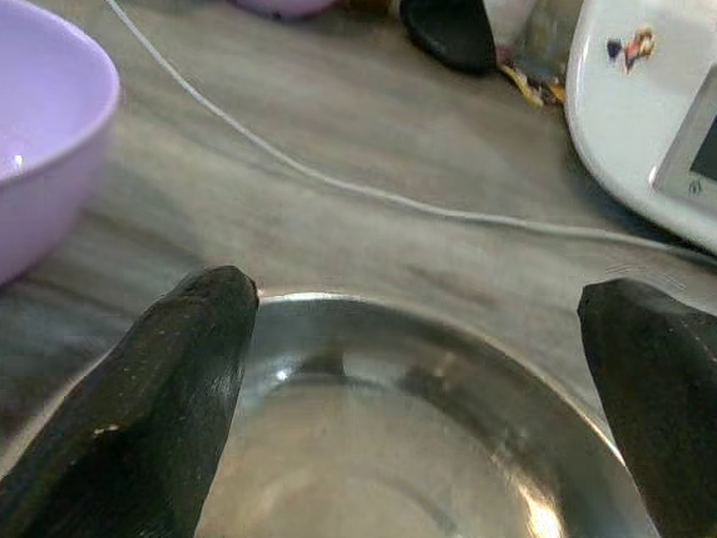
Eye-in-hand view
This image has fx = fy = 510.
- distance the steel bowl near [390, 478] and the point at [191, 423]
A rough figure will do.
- Around 8 centimeters, point to point.
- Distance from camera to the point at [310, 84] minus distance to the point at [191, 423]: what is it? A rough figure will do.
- 27 centimeters farther.
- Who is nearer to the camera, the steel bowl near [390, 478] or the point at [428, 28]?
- That's the steel bowl near [390, 478].
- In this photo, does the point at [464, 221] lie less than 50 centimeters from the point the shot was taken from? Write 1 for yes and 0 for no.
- 1
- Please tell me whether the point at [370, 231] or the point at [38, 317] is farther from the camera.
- The point at [370, 231] is the farther one.
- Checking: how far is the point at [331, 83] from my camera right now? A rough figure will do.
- Looks like 35 centimeters.
